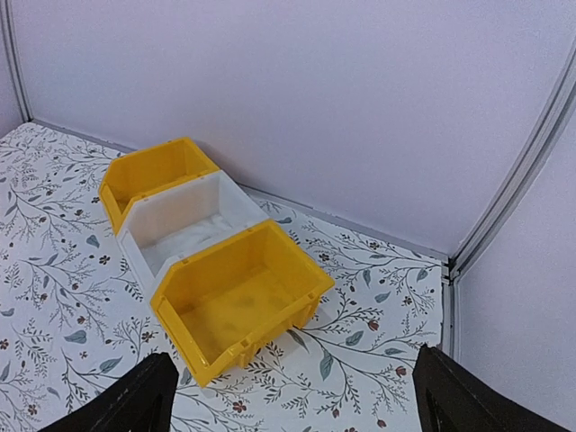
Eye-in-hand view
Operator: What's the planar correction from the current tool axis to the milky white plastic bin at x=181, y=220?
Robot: left: 16.1 cm; down: 11.0 cm
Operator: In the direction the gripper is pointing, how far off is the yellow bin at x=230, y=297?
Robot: 23.7 cm
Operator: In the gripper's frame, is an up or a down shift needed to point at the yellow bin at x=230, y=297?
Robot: down
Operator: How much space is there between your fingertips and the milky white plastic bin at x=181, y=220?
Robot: 38.6 cm
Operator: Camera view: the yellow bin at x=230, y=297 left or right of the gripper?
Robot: left
